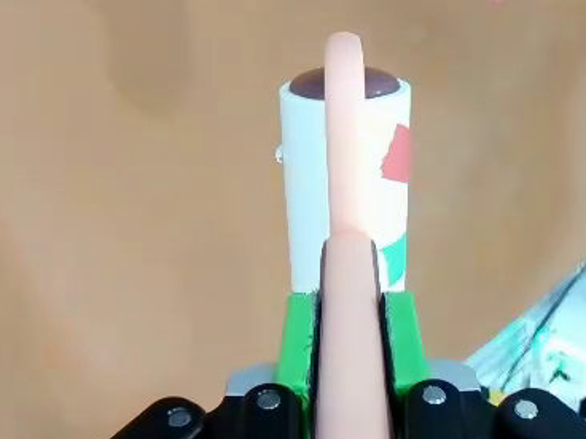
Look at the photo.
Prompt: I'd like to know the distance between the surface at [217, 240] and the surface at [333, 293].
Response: Roughly 27.7cm.

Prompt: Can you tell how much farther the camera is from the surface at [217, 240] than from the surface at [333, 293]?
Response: The surface at [217, 240] is 27.0cm farther back.

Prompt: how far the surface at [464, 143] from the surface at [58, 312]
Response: Roughly 39.6cm.

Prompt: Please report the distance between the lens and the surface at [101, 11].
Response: 32.3cm, roughly.

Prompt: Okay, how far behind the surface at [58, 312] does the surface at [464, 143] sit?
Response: 19.1cm more distance.

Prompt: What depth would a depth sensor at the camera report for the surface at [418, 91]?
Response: 49.0cm, roughly.

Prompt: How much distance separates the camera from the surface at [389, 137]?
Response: That's 17.1cm.

